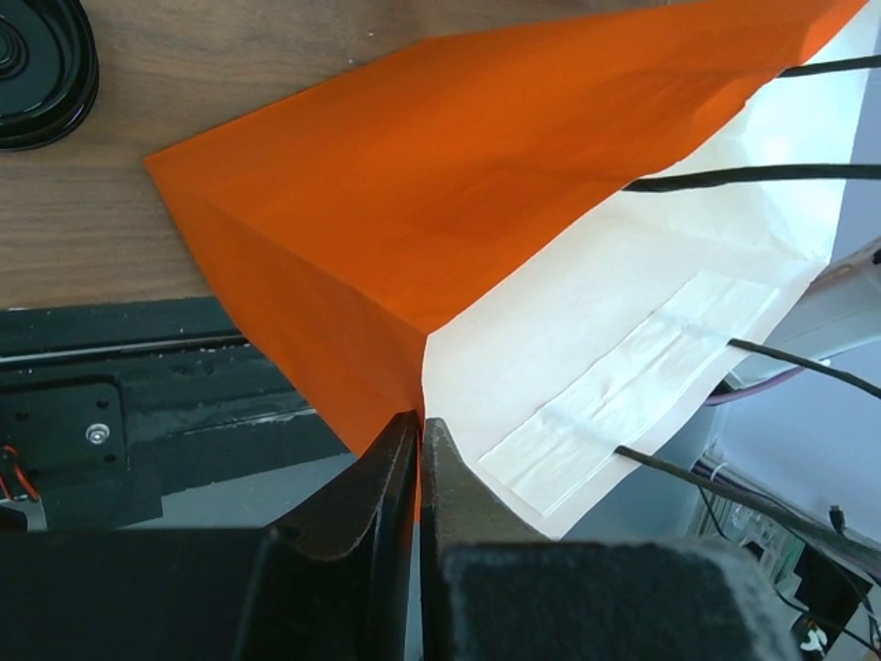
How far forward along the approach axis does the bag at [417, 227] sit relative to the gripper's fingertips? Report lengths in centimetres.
4.5 cm.
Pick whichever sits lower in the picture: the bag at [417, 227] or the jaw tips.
The jaw tips.
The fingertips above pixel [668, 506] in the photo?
Yes.
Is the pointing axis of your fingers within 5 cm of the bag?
Yes.
